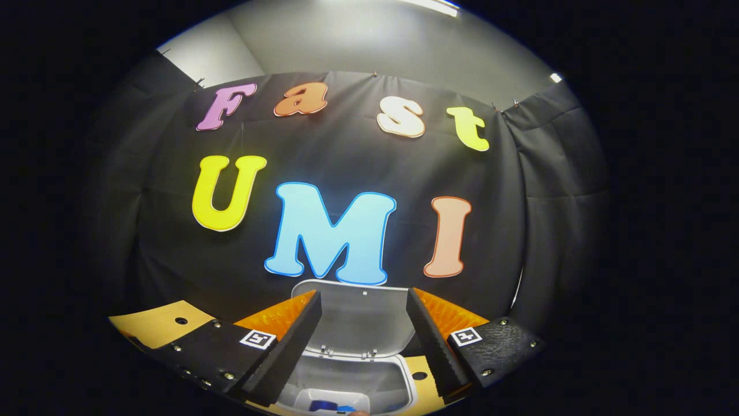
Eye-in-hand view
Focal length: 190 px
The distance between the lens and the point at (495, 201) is 58 cm.
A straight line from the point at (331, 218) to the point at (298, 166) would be 21 cm long.
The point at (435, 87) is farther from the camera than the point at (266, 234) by 21 cm.
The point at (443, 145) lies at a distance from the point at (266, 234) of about 69 cm.
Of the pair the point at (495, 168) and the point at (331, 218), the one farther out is the point at (495, 168).
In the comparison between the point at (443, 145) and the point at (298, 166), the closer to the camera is the point at (298, 166).
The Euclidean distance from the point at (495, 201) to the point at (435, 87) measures 70 cm.
